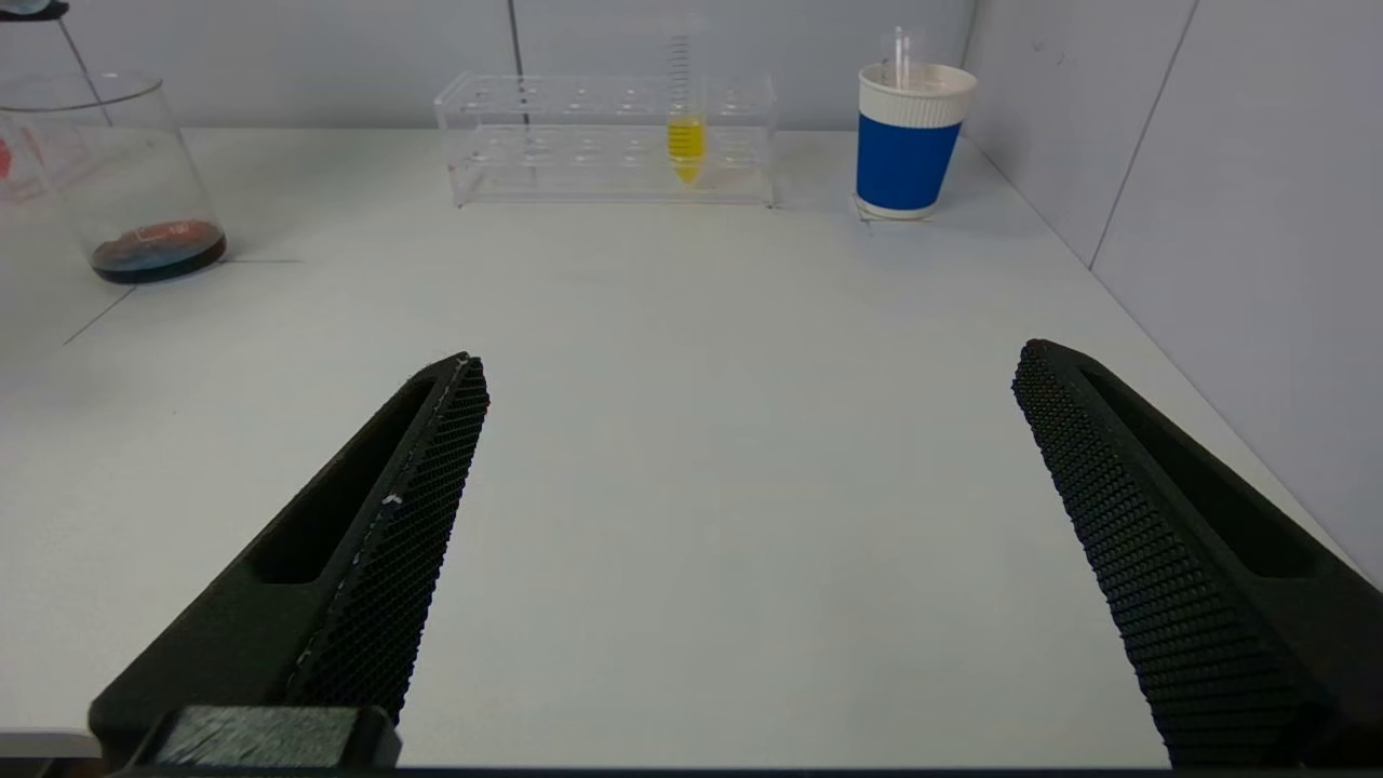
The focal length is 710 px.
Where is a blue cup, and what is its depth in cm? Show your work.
Pixel: (910, 117)
Edge pixels: (913, 218), (918, 65)
Size in the image = √((918 − 913)² + (218 − 65)²) = 153 px
Actual size ≈ 10.6 cm
Depth = focal length × actual size / size in the image = 710 × 10.6 / 153 = 49.2 cm
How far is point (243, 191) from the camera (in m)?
0.540
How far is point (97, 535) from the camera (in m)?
0.273
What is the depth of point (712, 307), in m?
0.410
